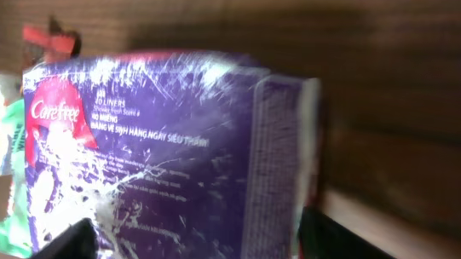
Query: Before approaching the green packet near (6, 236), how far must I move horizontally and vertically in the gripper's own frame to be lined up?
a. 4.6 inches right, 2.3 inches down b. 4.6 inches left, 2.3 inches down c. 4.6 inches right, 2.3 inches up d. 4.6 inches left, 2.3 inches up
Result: b. 4.6 inches left, 2.3 inches down
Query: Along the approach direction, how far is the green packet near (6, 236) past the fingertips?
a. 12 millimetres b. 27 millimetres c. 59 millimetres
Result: c. 59 millimetres
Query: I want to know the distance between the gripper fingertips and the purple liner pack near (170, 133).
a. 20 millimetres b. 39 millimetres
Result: b. 39 millimetres
